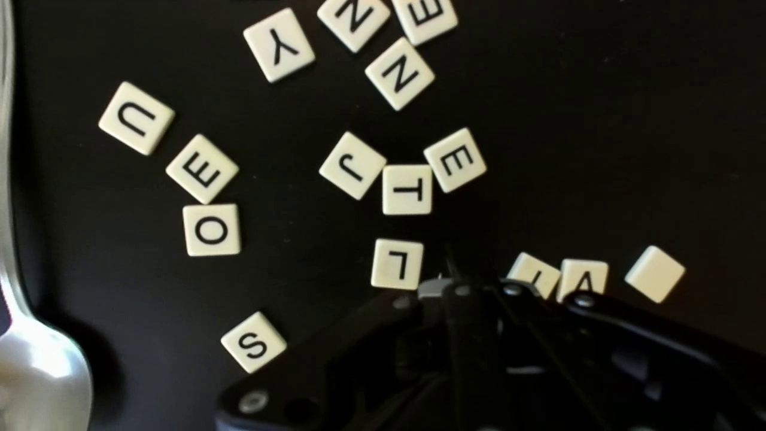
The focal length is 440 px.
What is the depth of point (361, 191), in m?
0.166
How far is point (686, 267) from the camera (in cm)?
18.7
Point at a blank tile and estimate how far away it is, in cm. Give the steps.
Location: (655, 273)
Edges: (641, 293), (669, 255)
Apparent span = √((669 − 641)² + (293 − 255)²) = 47 px
Actual span ≈ 1.9 cm
Depth = focal length × actual span / apparent span = 440 × 1.9 / 47 = 17.8 cm
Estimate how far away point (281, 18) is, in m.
0.151
